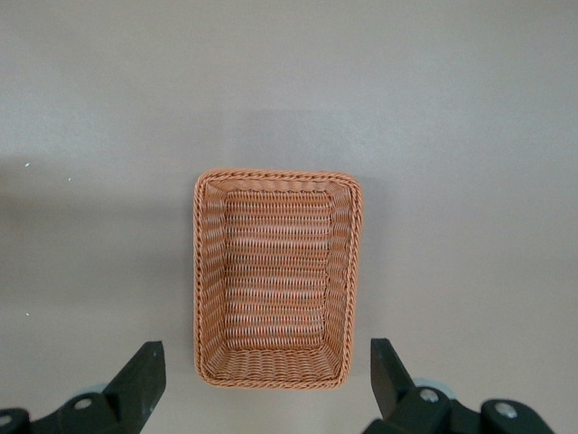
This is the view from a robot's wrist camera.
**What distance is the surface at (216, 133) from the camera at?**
About 54.4 cm from the camera.

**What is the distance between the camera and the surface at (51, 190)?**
Around 55.6 cm.

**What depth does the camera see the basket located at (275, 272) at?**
Looks like 57.2 cm.

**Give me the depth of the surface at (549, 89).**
The camera is 53.2 cm from the surface at (549, 89).

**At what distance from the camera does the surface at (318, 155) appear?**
That's 55.0 cm.

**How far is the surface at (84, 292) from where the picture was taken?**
The camera is 57.9 cm from the surface at (84, 292).

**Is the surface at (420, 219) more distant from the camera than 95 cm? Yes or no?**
no

